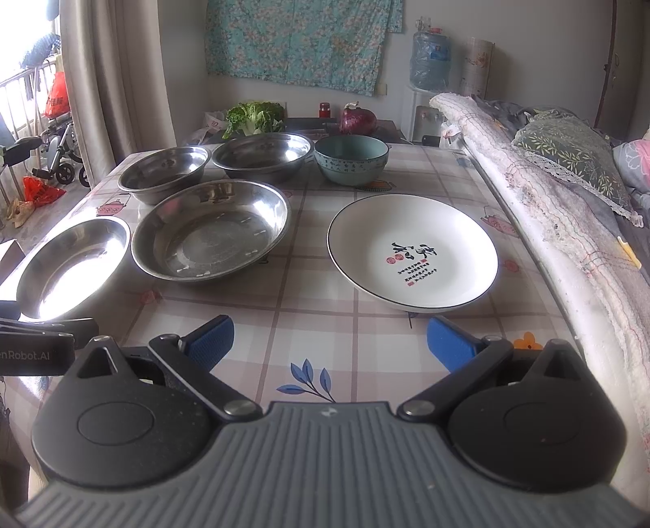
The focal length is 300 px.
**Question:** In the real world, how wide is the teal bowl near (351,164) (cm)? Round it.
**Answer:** approximately 10 cm

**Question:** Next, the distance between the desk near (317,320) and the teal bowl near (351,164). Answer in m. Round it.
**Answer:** approximately 0.23 m

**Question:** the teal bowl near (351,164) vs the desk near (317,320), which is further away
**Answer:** the teal bowl

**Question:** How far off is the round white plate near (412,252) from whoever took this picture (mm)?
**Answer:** approximately 327 mm

